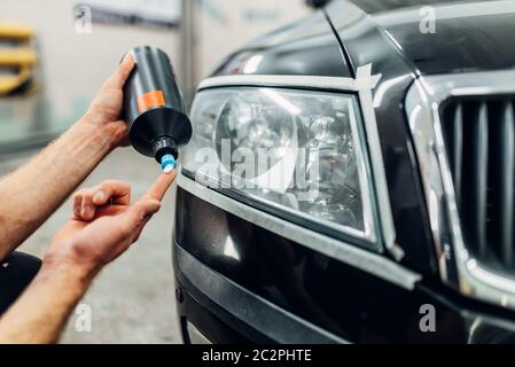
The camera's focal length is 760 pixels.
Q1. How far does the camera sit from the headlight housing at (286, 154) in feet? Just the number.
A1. 4.9

